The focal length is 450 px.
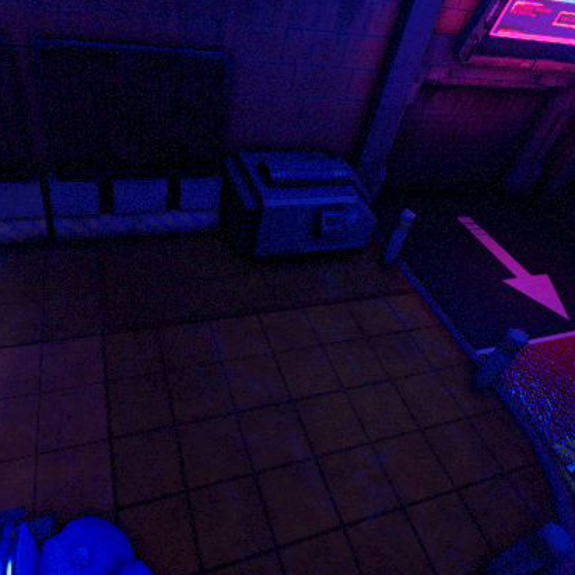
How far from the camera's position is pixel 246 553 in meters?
4.26

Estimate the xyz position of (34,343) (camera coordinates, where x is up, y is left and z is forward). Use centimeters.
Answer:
(-66, 305, 527)

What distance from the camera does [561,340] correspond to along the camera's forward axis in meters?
7.59

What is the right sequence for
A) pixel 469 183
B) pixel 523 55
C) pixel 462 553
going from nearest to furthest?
pixel 462 553, pixel 523 55, pixel 469 183

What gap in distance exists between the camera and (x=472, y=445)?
560 cm

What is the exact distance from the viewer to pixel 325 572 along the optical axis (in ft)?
14.1

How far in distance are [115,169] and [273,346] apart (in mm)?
3398

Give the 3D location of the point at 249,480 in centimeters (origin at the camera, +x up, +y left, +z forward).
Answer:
(-195, 40, 473)

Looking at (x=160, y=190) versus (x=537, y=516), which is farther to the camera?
(x=160, y=190)

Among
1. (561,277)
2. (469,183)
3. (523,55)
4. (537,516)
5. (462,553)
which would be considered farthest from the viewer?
(469,183)

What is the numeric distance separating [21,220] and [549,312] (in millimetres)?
8624

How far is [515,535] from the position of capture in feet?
16.2

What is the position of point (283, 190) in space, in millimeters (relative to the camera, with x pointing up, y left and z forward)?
(1419, 79, 6405)

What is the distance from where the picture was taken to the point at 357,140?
26.1 ft

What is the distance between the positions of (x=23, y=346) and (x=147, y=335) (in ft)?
4.70

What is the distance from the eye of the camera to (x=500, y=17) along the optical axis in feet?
22.0

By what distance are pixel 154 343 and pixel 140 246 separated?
1.89m

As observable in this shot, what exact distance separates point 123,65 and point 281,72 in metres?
2.30

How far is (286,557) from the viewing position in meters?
4.32

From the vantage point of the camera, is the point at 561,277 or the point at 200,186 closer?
the point at 200,186

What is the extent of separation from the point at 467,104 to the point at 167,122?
20.2ft

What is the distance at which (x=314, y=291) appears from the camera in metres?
6.92
